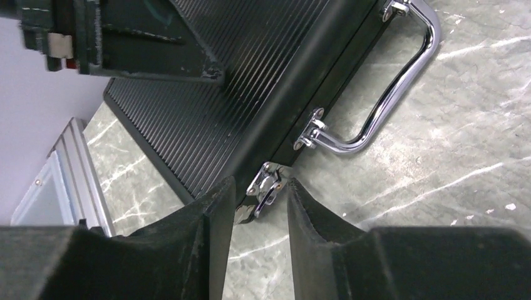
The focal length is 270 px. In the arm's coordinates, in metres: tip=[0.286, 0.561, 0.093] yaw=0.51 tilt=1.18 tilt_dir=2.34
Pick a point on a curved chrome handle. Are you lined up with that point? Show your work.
Curved chrome handle: at (387, 94)
Spot straight below the gripper: (316, 192)
Gap right in the picture ≈ 0.061 m
Gap up in the picture ≈ 0.063 m
Picture right, in the arm's axes = (cos(yaw), sin(yaw)) = (cos(0.51), sin(0.51)) = (0.873, 0.488)
Picture up, in the arm's axes = (-sin(yaw), cos(yaw)) = (-0.488, 0.873)
Move = gap right × picture right + gap up × picture up = 0.061 × (0.873, 0.488) + 0.063 × (-0.488, 0.873) = (0.023, 0.085) m
Target = tip + move = (0.286, 0.561) + (0.023, 0.085) = (0.309, 0.646) m
Distance to move = √(0.023² + 0.085²) = 0.088 m
Lined up (within 0.02 m)? 0.088 ≥ 0.02, so no
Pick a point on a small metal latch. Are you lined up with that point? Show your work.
Small metal latch: at (266, 184)
Spot straight below the gripper: (316, 192)
Gap right in the picture ≈ -0.023 m
Gap up in the picture ≈ 0.005 m
Picture right, in the arm's axes = (cos(yaw), sin(yaw)) = (cos(0.51), sin(0.51)) = (0.873, 0.488)
Picture up, in the arm's axes = (-sin(yaw), cos(yaw)) = (-0.488, 0.873)
Move = gap right × picture right + gap up × picture up = -0.023 × (0.873, 0.488) + 0.005 × (-0.488, 0.873) = (-0.023, -0.007) m
Target = tip + move = (0.286, 0.561) + (-0.023, -0.007) = (0.263, 0.554) m
Distance to move = √((-0.023)² + (-0.007)²) = 0.024 m
Lined up (within 0.02 m)? 0.024 ≥ 0.02, so no
